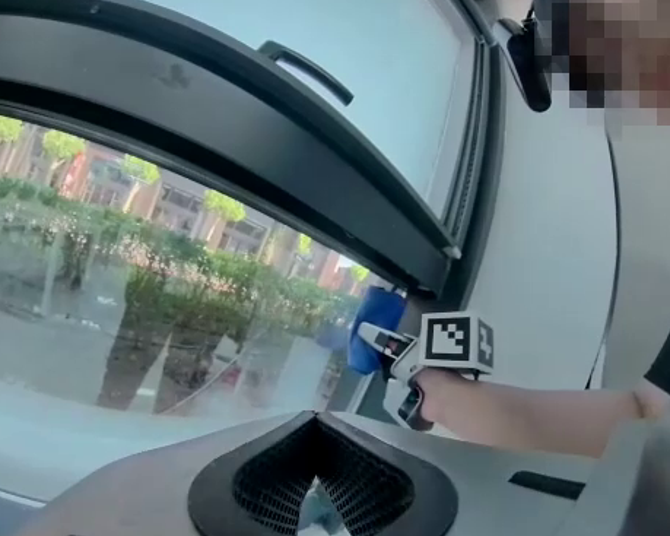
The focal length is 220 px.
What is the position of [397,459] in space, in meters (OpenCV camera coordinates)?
(0.022, 0.061, 0.055)

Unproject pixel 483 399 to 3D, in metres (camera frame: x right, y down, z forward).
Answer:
(0.169, 0.137, 0.195)

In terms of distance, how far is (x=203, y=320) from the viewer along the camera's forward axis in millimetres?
259

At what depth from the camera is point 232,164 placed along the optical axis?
17.5 centimetres

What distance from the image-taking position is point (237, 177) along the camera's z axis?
205mm

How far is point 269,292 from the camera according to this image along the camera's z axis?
31.7 cm

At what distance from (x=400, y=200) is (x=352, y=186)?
3.21 inches

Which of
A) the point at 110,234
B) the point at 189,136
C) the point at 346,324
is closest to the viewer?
the point at 189,136

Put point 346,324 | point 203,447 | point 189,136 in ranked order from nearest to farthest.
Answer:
point 203,447, point 189,136, point 346,324

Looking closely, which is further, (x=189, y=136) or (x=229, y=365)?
(x=229, y=365)

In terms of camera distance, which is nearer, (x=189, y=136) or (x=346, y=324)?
(x=189, y=136)

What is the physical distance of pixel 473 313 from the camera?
0.743 feet

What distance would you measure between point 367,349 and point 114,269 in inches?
14.35

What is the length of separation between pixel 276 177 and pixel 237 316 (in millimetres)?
198

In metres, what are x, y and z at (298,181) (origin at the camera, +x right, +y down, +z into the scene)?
(-0.034, -0.084, 0.209)

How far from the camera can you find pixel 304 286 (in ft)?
1.16

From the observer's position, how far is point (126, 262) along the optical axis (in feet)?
0.63

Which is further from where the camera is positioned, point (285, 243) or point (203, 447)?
point (285, 243)

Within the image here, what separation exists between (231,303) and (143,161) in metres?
0.21

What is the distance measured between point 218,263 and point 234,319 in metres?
0.08

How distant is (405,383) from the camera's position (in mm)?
240

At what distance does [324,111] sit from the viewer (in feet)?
0.63

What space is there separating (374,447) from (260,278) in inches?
10.84
